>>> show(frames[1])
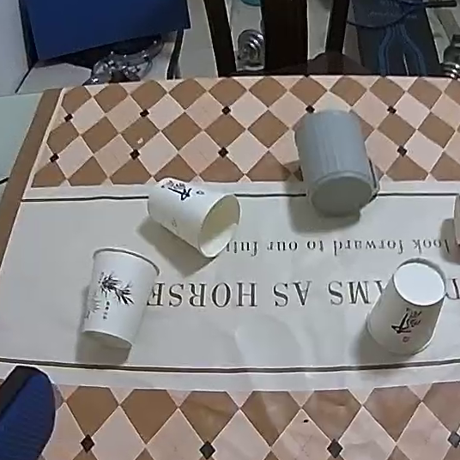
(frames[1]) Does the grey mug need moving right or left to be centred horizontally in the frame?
left
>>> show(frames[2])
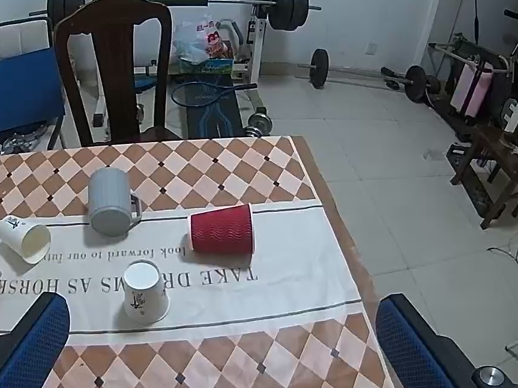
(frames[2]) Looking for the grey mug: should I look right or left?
left
